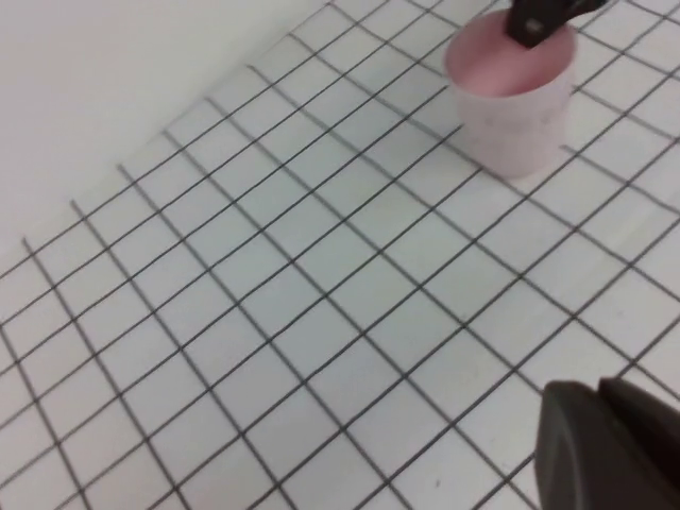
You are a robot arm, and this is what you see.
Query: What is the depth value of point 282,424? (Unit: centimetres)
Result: 42.2 cm
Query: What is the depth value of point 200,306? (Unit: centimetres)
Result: 49.3 cm
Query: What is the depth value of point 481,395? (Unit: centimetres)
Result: 40.1 cm
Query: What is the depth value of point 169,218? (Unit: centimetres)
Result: 55.7 cm
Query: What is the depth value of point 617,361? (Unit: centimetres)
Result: 39.5 cm
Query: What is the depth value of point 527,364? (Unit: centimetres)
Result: 40.6 cm
